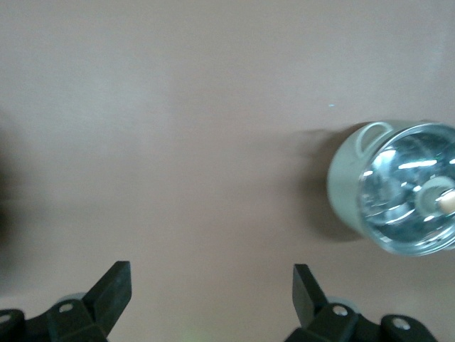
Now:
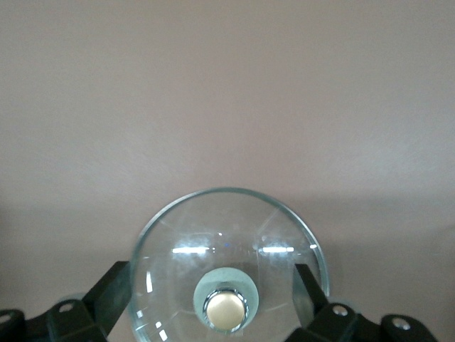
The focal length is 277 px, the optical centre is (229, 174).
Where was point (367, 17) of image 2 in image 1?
out of view
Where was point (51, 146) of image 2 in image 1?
[50, 93]
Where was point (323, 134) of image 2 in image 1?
[222, 79]
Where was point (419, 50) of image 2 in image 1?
[281, 22]
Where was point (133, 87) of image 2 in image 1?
[98, 51]
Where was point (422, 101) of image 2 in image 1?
[282, 56]
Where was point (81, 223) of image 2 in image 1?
[78, 140]
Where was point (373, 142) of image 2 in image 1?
[252, 83]
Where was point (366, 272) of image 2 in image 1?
[249, 160]
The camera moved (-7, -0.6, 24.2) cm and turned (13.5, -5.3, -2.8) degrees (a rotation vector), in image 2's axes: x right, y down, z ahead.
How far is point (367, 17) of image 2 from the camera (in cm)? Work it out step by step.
In image 1: out of view, so can't triangulate
Depth ≈ 34.1 cm
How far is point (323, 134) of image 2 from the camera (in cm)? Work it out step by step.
In image 1: (222, 79)
Lens distortion: small
Without the rotation = (222, 79) rotated by (-13.5, 5.3, 2.8) degrees = (250, 148)
Disparity in x = 250 - 323 = -73 px
Pixels from centre = 250 - 229 = 21 px
Depth = (focal length × move right - pixels from centre × move ahead) / disparity = (277 × (-7) - 21 × 24.2) / (-73) = (-1939 - 508.2) / (-73) = -2447.2 / (-73) = 33.5 cm
